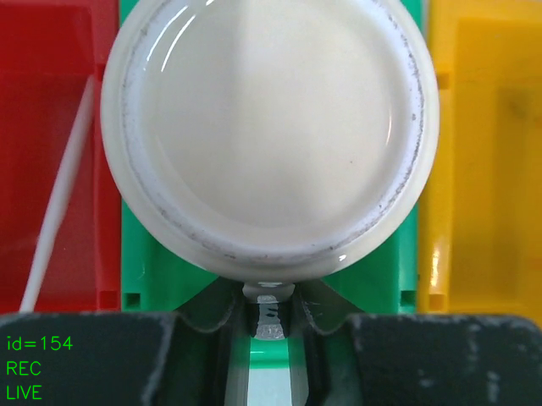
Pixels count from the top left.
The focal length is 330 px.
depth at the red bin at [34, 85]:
20 cm
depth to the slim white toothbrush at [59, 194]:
17 cm
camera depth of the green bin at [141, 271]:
13 cm
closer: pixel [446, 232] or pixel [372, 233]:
pixel [372, 233]
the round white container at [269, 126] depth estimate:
8 cm
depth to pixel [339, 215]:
8 cm
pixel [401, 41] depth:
8 cm
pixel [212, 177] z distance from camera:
8 cm
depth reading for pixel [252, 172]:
8 cm
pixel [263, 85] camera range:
8 cm
